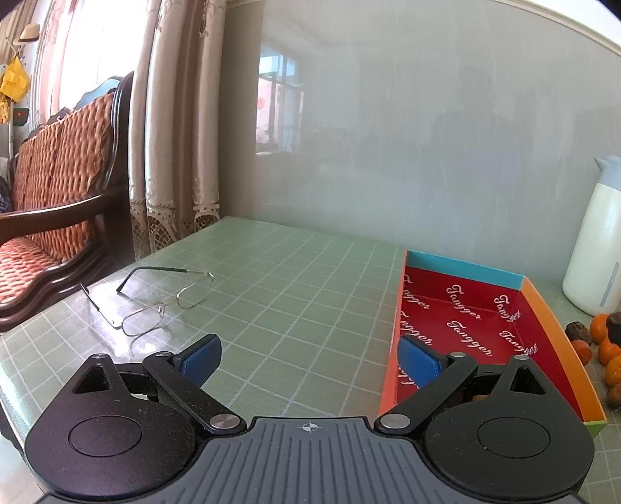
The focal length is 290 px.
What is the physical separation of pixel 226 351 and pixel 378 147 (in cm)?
42.9

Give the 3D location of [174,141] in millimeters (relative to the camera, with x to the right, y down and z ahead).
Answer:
(-288, -268, 523)

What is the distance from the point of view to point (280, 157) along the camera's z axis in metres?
0.56

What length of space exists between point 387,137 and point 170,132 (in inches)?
16.87

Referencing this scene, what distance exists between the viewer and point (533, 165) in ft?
1.24

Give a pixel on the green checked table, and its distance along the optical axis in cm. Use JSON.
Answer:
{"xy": [291, 310], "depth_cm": 30.5}

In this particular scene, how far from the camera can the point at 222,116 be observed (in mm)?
576

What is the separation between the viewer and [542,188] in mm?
383

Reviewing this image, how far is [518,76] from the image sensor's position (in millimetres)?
325

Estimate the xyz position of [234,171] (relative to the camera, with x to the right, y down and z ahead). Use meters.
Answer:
(-0.171, -0.219, 0.616)

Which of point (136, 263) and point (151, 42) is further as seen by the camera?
point (151, 42)

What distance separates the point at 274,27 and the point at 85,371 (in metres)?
0.66

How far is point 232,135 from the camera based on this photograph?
585mm

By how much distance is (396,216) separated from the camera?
1.702ft

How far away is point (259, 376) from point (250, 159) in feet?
1.65

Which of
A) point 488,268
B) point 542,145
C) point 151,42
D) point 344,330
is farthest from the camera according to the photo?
point 151,42

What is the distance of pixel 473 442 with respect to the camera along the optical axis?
48 millimetres

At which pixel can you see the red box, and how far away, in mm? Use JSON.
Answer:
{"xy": [466, 325], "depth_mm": 290}

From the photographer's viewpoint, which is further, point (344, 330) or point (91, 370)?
point (344, 330)
